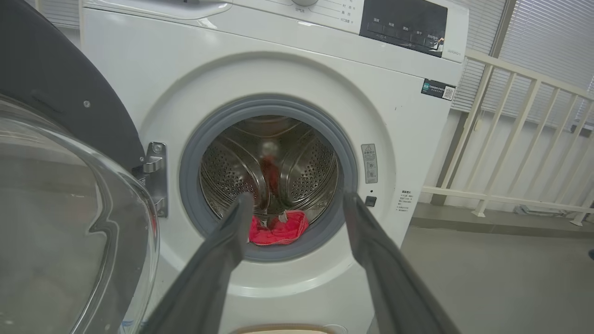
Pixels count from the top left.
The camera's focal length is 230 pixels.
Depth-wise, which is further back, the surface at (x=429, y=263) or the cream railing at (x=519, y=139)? cream railing at (x=519, y=139)
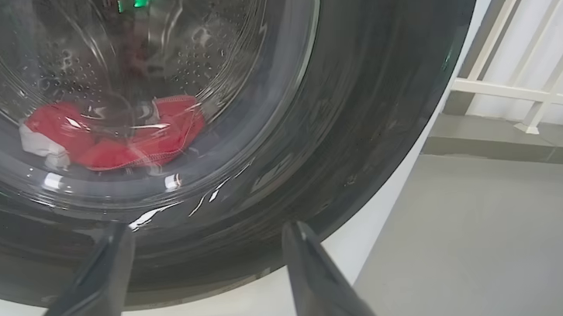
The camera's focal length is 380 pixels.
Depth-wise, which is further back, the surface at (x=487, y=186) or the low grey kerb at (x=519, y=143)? low grey kerb at (x=519, y=143)
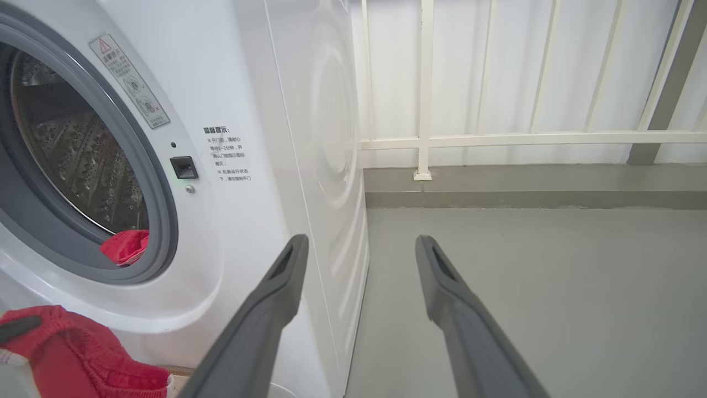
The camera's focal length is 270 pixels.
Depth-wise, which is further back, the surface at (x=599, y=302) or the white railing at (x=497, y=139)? white railing at (x=497, y=139)
